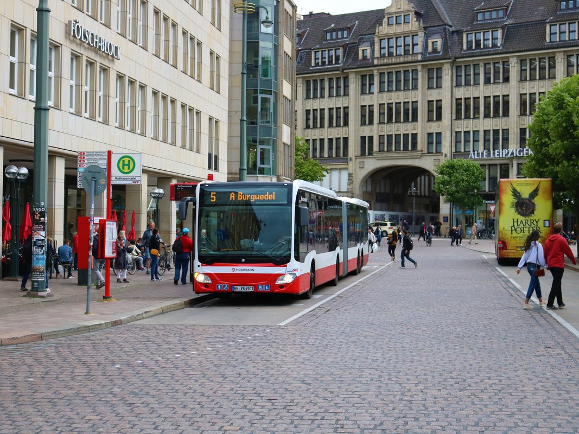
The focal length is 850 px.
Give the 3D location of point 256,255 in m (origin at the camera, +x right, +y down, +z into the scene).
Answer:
(-0.68, 0.82, 17.82)

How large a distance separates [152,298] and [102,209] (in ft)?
41.5

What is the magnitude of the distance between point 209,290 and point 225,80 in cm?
2836

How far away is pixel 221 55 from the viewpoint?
4397 centimetres

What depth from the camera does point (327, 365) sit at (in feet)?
32.1

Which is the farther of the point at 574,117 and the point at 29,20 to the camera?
the point at 574,117

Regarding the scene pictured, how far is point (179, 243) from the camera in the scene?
23.6m

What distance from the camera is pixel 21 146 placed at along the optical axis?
25.2 m

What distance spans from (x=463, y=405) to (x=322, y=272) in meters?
14.5

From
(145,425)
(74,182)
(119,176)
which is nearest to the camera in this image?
(145,425)

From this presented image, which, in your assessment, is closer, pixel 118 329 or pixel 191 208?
pixel 118 329

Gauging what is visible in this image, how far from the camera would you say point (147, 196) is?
37.6m

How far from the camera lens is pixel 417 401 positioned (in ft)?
25.3

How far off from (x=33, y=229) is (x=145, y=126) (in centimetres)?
1642

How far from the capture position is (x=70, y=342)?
11999mm

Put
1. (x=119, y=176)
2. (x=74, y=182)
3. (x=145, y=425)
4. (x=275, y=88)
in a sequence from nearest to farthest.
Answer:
(x=145, y=425), (x=119, y=176), (x=74, y=182), (x=275, y=88)

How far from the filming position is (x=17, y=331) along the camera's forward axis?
486 inches

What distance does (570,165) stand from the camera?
39.7 meters

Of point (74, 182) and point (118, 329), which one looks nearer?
point (118, 329)

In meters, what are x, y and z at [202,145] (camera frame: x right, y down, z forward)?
(-4.25, -3.49, 41.49)

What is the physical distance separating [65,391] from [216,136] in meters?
36.3

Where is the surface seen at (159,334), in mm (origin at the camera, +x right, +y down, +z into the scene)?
(-1975, 1790, 12839)

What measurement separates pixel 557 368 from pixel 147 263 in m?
21.5
